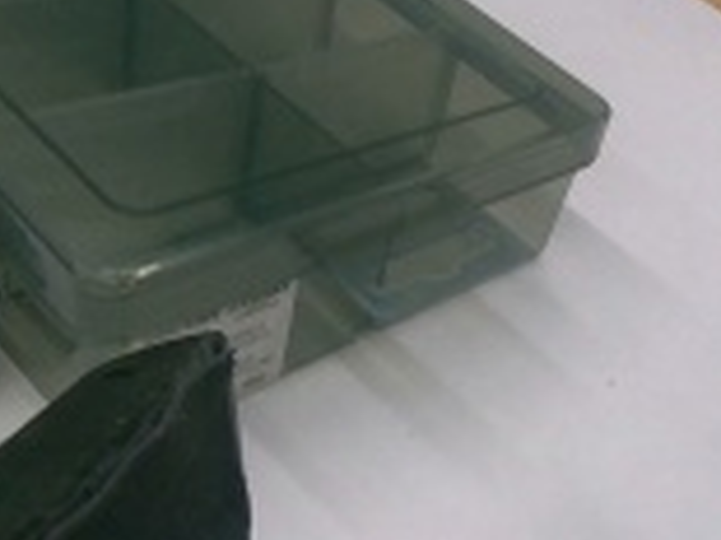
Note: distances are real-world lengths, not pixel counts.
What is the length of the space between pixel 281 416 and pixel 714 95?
0.229 metres

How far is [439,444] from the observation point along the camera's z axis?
21.3cm

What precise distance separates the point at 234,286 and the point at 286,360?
36mm

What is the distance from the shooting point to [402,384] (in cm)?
22.5

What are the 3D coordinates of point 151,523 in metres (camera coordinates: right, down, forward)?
(-0.015, 0.019, 0.078)

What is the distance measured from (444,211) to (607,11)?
224 mm

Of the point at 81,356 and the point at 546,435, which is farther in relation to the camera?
the point at 546,435

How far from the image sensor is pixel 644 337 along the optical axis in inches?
9.87

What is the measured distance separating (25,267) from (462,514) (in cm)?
9.0

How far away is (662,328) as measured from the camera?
0.837 ft

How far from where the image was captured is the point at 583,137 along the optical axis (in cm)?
23.2

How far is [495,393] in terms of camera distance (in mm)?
227

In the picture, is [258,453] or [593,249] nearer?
[258,453]

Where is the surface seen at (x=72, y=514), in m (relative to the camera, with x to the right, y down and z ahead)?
(-0.018, 0.016, 0.069)

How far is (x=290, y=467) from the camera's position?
0.203m

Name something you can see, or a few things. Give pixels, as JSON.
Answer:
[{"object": "pale rectangular label", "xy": [248, 332]}]

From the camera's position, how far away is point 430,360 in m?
0.232

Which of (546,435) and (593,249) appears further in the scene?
(593,249)
